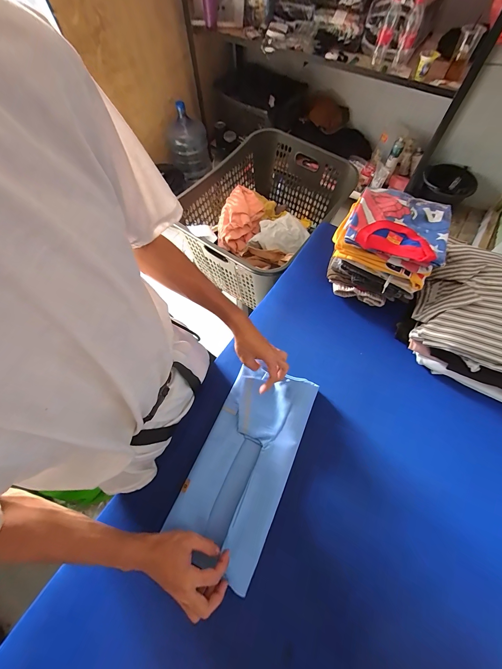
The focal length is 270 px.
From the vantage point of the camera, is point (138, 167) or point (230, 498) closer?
point (138, 167)

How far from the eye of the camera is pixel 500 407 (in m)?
0.550

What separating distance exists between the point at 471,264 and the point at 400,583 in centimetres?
65.4

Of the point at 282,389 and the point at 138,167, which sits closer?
the point at 138,167

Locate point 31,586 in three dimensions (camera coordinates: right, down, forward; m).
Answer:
(-0.881, 1.011, 1.066)

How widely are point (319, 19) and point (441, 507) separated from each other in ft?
6.650

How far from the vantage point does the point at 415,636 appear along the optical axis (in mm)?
448

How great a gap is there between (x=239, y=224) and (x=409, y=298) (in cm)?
58.4

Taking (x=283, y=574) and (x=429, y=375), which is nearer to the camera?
(x=283, y=574)

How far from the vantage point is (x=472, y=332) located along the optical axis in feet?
1.680

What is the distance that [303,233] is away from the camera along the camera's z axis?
3.026 ft

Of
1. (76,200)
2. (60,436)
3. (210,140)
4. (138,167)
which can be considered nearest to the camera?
(76,200)

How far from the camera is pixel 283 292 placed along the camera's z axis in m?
0.706

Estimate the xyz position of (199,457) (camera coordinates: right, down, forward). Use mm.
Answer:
(-98, 233, 505)

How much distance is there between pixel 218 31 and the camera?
1.466 metres

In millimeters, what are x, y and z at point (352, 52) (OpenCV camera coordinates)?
(500, -1396, 1315)

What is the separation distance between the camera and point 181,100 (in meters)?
1.648

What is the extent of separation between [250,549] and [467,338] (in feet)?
1.809

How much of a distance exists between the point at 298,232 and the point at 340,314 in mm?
396

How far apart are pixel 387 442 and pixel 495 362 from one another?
268mm

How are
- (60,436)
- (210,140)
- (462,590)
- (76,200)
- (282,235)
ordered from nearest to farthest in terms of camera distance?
1. (76,200)
2. (60,436)
3. (462,590)
4. (282,235)
5. (210,140)

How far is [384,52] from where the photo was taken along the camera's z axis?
1.197m

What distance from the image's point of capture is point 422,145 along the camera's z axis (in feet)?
5.411
